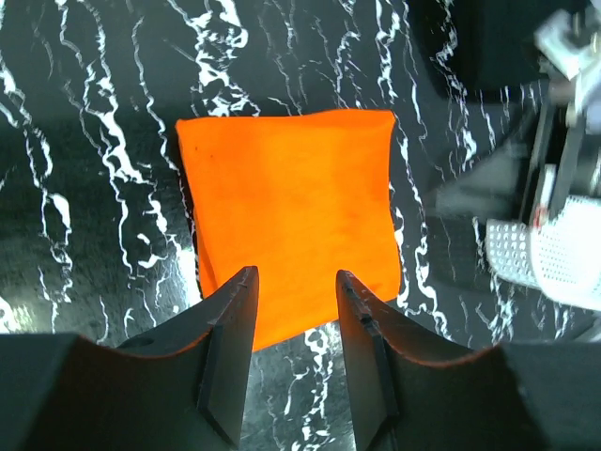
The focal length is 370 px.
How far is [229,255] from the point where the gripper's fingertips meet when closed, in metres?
0.18

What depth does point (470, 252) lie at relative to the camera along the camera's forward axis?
510mm

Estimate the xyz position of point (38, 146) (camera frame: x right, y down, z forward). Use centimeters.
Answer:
(-20.4, -6.4, 27.9)

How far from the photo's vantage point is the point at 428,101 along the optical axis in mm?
479

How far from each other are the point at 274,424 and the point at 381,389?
1.126 ft

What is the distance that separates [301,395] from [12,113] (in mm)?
356

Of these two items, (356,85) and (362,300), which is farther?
(356,85)

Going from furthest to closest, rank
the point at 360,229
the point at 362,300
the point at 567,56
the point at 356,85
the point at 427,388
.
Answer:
the point at 356,85 > the point at 360,229 > the point at 567,56 > the point at 362,300 > the point at 427,388

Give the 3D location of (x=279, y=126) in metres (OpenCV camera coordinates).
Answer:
(-0.021, -0.094, 0.337)

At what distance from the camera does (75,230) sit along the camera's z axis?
29.0 centimetres

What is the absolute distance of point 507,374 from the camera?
33 mm

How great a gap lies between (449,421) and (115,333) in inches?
12.39

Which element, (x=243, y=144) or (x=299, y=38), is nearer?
(x=243, y=144)

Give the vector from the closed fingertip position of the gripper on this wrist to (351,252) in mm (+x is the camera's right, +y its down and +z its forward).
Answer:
(53, 5, 231)

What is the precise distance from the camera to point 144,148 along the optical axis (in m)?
0.32

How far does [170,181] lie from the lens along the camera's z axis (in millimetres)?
325

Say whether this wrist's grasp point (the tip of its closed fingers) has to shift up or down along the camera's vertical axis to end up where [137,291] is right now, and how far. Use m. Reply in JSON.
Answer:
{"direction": "down", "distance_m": 0.034}

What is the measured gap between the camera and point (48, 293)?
280 mm

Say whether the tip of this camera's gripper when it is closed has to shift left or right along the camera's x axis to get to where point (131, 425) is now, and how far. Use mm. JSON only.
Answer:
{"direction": "left", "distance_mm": 20}

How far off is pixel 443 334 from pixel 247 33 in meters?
0.43

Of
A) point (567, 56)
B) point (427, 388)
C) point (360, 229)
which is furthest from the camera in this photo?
point (360, 229)

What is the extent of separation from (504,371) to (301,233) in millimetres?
318

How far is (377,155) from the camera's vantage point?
1.280 feet

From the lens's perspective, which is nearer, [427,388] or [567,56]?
[427,388]

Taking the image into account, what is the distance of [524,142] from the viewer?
0.29 m

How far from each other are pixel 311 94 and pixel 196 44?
0.12 m

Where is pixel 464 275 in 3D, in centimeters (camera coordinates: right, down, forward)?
(22.4, 6.5, 50.3)
